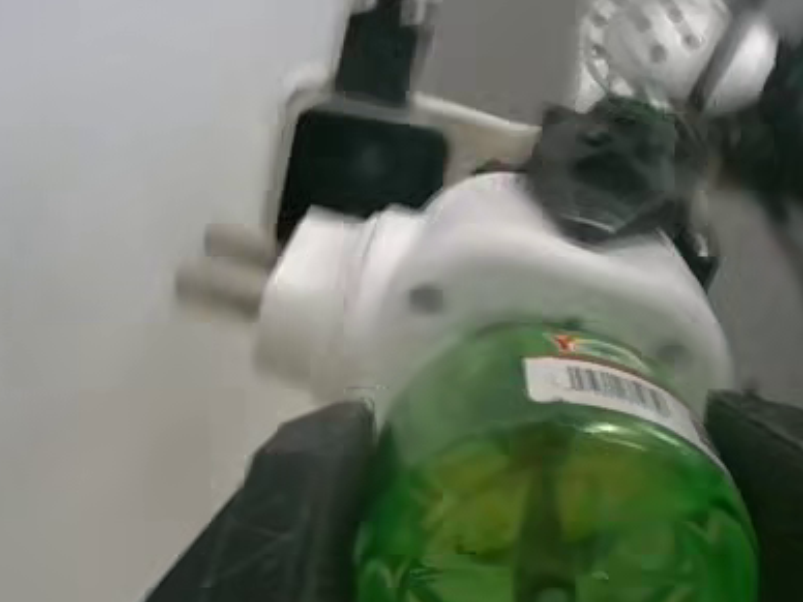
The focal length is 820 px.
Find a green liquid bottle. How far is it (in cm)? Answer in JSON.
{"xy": [555, 553], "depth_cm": 7.9}
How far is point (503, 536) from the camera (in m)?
0.079
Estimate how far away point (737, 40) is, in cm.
27.2
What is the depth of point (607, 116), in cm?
13.3
